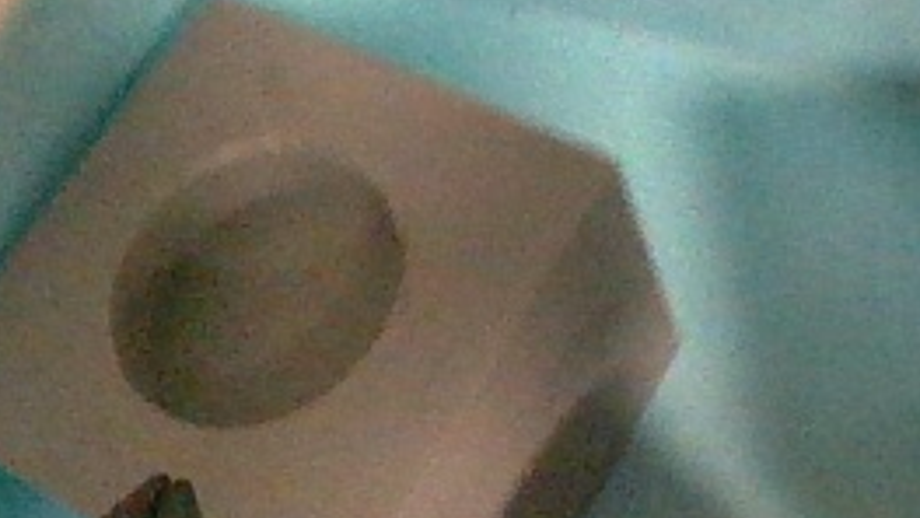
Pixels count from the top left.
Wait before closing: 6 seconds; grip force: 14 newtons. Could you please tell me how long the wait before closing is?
6 seconds
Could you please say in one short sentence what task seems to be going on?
The camera seems to be closing in on a brownish block, perhaps to pick it up.
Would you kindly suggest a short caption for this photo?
Blocky object with a round recess
Does the round-recess cube @ (309, 334) fit in 0.05 m of space side to side?
nope
The round-recess cube @ (309, 334): how long? Round it. Answer in a sentence.
The object referred to as the round-recess cube @ (309, 334) is roughly 0.11 m long.
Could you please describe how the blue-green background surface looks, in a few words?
Soft, blurry and without clear markings
